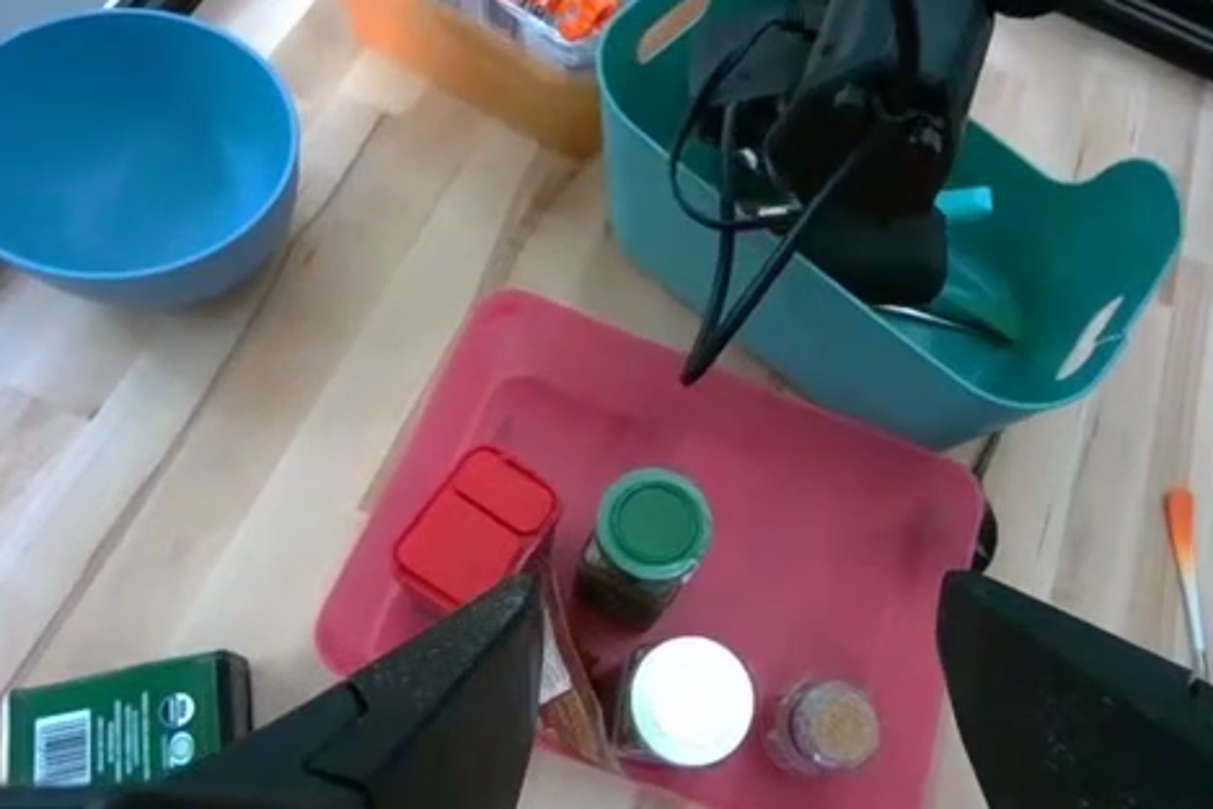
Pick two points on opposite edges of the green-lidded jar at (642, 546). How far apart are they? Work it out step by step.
Real span ≈ 4.1 cm
Edge pixels: (593, 530), (699, 565)
Span in pixels = √((699 − 593)² + (565 − 530)²) = 112 px
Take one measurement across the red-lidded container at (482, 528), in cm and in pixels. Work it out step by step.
Real span ≈ 6.4 cm
Edge pixels: (424, 600), (528, 471)
Span in pixels = √((528 − 424)² + (600 − 471)²) = 166 px
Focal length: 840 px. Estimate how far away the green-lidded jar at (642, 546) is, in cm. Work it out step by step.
Depth = focal length × real span / span in pixels = 840 × 4.1 / 112 = 30.7 cm
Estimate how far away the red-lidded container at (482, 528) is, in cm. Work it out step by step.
Depth = focal length × real span / span in pixels = 840 × 6.4 / 166 = 32.4 cm
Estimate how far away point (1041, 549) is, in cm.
46.5
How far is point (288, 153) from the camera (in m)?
0.40
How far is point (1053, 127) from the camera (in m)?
0.58
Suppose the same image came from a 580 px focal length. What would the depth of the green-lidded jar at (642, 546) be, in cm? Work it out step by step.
Depth = focal length × real span / span in pixels = 580 × 4.1 / 112 = 21.2 cm
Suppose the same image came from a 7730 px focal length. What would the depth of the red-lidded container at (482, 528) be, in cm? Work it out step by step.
Depth = focal length × real span / span in pixels = 7730 × 6.4 / 166 = 298.0 cm
